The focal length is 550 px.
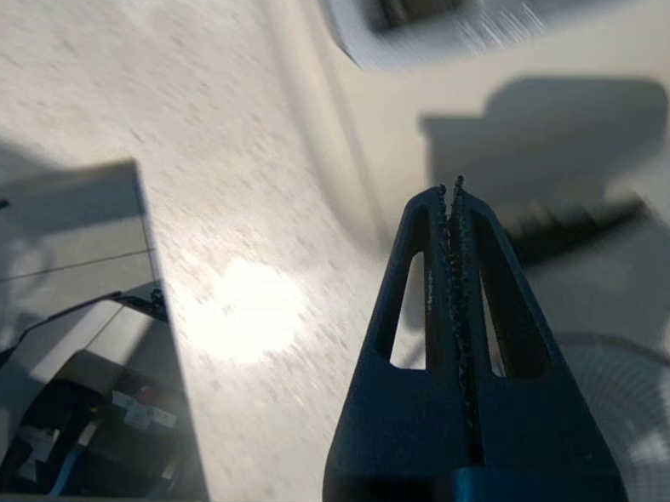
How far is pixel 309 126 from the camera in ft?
0.977

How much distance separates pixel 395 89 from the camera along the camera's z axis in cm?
29.2

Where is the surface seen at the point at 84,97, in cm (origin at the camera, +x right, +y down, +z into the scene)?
(-13.3, -8.3, 30.8)

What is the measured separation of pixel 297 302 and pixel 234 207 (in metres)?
0.061

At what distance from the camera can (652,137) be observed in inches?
11.06

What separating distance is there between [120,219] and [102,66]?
0.273 feet

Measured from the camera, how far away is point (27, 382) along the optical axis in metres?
0.309

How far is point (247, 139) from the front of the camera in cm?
30.1

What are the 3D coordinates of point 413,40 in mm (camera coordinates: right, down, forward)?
(43, -113, 290)

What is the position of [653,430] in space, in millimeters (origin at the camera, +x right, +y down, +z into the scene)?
(174, 99, 285)

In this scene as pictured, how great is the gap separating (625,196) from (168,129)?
0.250m

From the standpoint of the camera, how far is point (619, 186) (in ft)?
0.931

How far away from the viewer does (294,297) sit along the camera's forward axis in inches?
11.81

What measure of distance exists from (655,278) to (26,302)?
337 millimetres

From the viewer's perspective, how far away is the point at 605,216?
0.933ft

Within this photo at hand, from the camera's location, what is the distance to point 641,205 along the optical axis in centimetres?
28.3

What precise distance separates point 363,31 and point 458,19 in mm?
51

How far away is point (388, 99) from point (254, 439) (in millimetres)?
197
